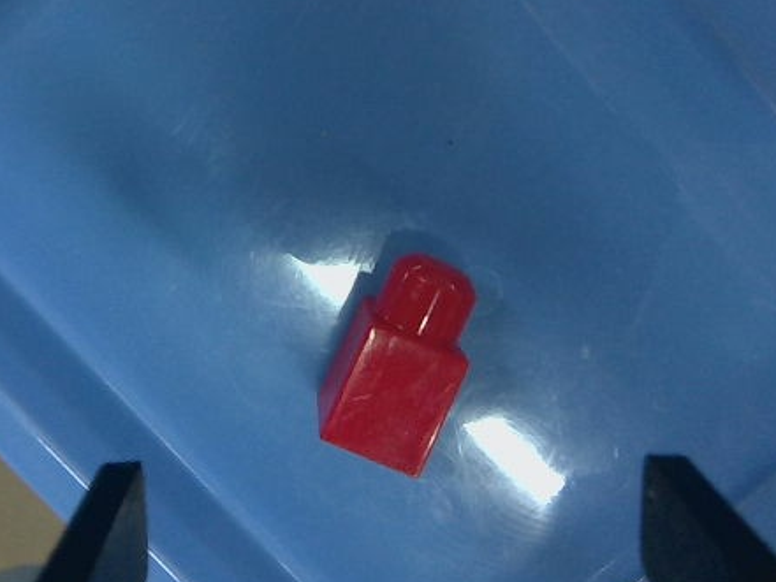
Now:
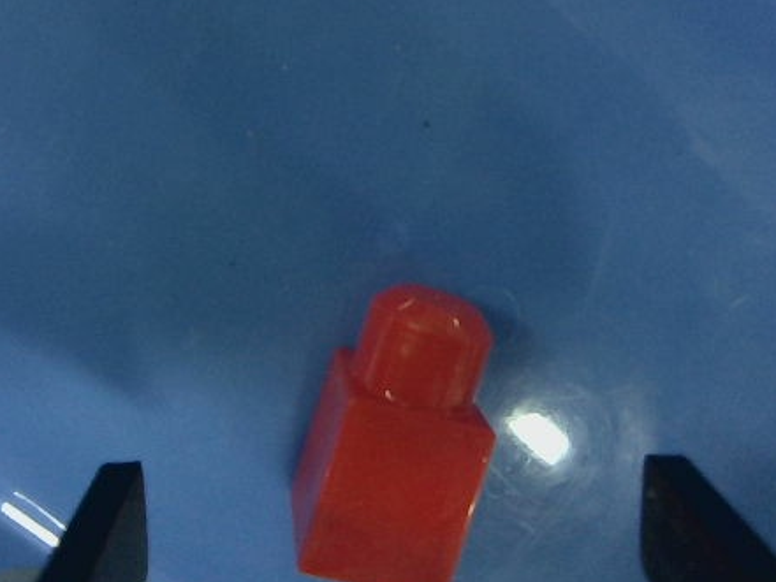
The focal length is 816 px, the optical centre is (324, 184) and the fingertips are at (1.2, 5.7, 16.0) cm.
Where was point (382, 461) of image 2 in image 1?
[387, 369]
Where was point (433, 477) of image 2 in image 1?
[422, 386]
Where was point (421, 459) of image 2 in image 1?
[415, 372]
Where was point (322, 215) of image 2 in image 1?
[367, 197]
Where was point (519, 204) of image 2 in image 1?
[512, 212]
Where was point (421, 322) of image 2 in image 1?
[427, 277]
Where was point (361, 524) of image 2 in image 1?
[367, 411]
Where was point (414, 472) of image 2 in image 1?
[409, 380]
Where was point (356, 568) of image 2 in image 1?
[360, 442]
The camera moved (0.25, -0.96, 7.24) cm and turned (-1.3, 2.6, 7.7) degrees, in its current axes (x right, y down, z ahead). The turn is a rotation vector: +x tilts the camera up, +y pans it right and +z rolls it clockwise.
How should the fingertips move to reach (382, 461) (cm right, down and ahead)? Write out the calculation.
Same point in image 1: (387, 369)
Lens distortion: small
With the camera's turn undone = (387, 369) rotated by (1.3, -2.6, -7.7) degrees = (373, 342)
Disparity in y = 342 - 461 = -119 px
Pixels from centre = 342 - 184 = 158 px
Depth = (focal length × move down - pixels from centre × move ahead) / disparity = (816 × (-0.96) - 158 × 7.24) / (-119) = (-783.36 - 1143.92) / (-119) = -1927.28 / (-119) = 16.2 cm
Right of the camera = (x - centre x) × depth / focal length = (382 - 324) × 16.2 / 816 = 1.2 cm
Down from the camera = (y - centre y) × depth / focal length = (461 - 184) × 16.2 / 816 = 5.5 cm
From the fingertips = (right, down, depth) - fingertips = (1.2, 5.5, 16.2) - (1.2, 5.7, 16.0) = (0.0, -0.2, 0.2) cm
Between the fingers? yes
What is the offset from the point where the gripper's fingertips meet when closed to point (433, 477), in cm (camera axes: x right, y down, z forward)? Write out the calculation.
Same point in image 1: (422, 386)
Lens distortion: small
With the camera's turn undone = (422, 386) rotated by (1.3, -2.6, -7.7) degrees = (409, 353)
Disparity in y = 353 - 477 = -124 px
Pixels from centre = 353 - 184 = 169 px
Depth = (focal length × move down - pixels from centre × move ahead) / disparity = (816 × (-0.96) - 169 × 7.24) / (-124) = (-783.36 - 1223.56) / (-124) = -2006.92 / (-124) = 16.2 cm
Right of the camera = (x - centre x) × depth / focal length = (433 - 324) × 16.2 / 816 = 2.2 cm
Down from the camera = (y - centre y) × depth / focal length = (477 - 184) × 16.2 / 816 = 5.8 cm
From the fingertips = (right, down, depth) - fingertips = (2.2, 5.8, 16.2) - (1.2, 5.7, 16.0) = (1.0, 0.1, 0.2) cm
Between the fingers? yes
